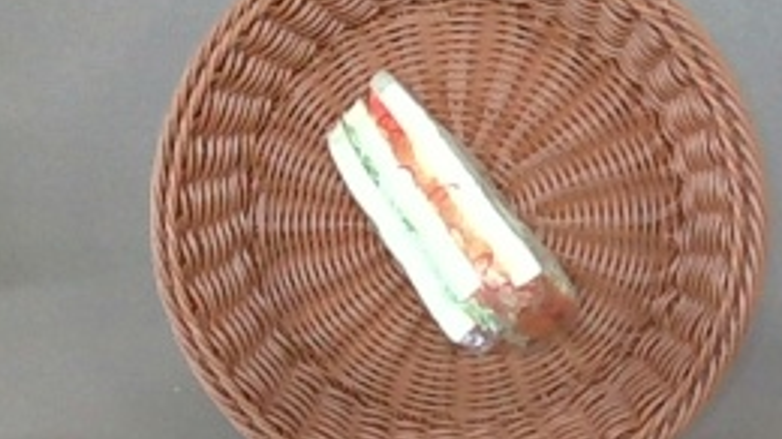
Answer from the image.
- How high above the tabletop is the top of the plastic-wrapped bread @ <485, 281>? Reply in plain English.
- It reaches 4.7 inches.
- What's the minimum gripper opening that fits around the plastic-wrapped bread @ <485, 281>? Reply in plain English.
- I'd estimate 2.1 inches.
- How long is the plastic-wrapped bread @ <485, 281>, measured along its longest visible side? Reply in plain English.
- close to 5.3 inches
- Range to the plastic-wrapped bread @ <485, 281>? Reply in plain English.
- About 19.4 inches from the camera.
